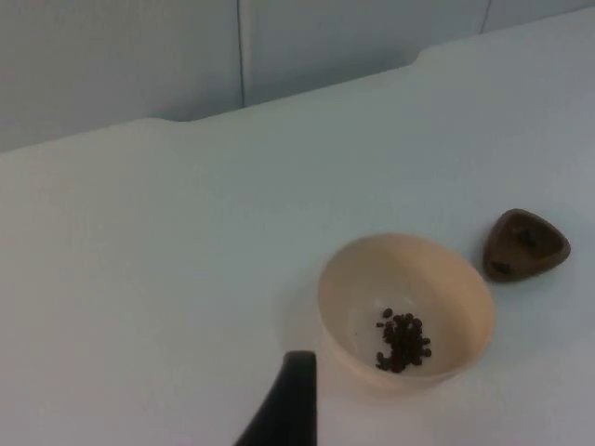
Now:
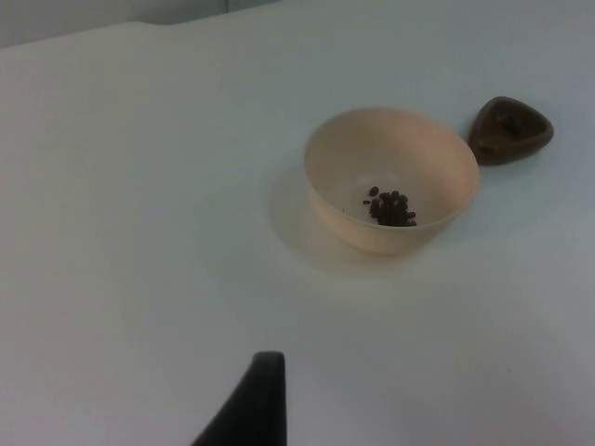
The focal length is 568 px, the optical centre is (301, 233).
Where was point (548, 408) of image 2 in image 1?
out of view
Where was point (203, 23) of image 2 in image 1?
[218, 120]
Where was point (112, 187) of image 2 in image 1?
[125, 307]
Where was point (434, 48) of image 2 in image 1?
[448, 148]
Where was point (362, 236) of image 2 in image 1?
[375, 380]
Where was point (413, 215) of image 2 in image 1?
[427, 341]
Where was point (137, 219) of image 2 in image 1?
[148, 345]
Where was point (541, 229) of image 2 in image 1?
[559, 358]
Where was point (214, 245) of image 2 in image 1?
[225, 376]
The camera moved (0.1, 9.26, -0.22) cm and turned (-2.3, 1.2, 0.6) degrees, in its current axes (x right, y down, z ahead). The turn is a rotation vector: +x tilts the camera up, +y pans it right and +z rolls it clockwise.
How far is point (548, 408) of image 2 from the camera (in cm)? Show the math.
Same point in image 1: out of view, so can't triangulate
Depth ≈ 41.3 cm
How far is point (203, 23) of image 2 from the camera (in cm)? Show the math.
Same point in image 1: (218, 120)
Lens distortion: small
Without the rotation = (218, 120) rotated by (2.3, -1.2, -0.6) degrees = (204, 97)
Shift in y = 97 − 23 = 74 px
Pixels from centre = 97 − 233 = -136 px
Depth = (focal length × move down − pixels from centre × move ahead) ÷ shift = (568 × 9.26 − (-136) × (-0.22)) ÷ 74 = (5259.68 − 29.92) ÷ 74 = 5229.76 ÷ 74 = 70.7 cm
